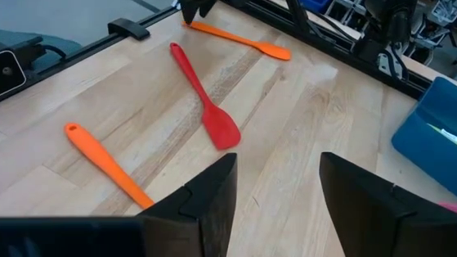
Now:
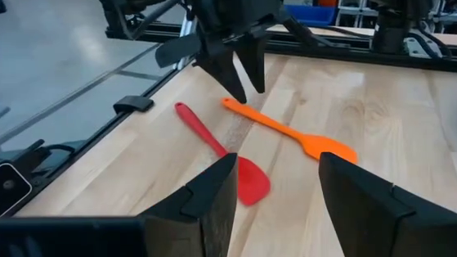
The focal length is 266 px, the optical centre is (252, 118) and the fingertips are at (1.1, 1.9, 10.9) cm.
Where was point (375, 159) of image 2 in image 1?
[324, 142]
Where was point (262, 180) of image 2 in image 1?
[234, 132]
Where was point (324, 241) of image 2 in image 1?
[271, 189]
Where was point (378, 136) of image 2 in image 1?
[332, 125]
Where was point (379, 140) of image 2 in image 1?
[332, 129]
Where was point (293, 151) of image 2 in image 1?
[265, 117]
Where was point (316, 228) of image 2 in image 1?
[267, 178]
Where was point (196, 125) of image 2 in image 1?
[187, 69]
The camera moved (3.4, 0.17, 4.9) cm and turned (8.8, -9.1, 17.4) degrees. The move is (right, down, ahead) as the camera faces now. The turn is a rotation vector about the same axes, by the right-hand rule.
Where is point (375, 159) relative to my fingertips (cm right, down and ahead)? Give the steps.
Match in image 1: (324, 142)
Lens distortion: small
Corrected for the turn = (324, 142) rotated by (-8.8, 9.1, -17.4) degrees = (384, 155)
Disparity in x = 384 - 375 = 9 px, too small to triangulate
Depth ≈ 29.9 cm
Right of the camera ≈ 14.0 cm
Down from the camera ≈ 4.7 cm
From the fingertips = (right, down, depth) - fingertips = (14.0, 4.7, 29.9) - (1.1, 1.9, 10.9) = (12.9, 2.8, 19.0) cm
Would closing now pinch that exact spot? no
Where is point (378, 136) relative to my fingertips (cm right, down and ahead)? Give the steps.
Match in image 1: (332, 125)
Lens distortion: small
Corrected for the turn = (332, 125) rotated by (-8.8, 9.1, -17.4) degrees = (386, 135)
Disparity in x = 386 - 378 = 8 px, too small to triangulate
Depth ≈ 32.9 cm
Right of the camera ≈ 15.8 cm
Down from the camera ≈ 2.3 cm
From the fingertips = (right, down, depth) - fingertips = (15.8, 2.3, 32.9) - (1.1, 1.9, 10.9) = (14.7, 0.4, 22.0) cm
Would closing now pinch that exact spot? no
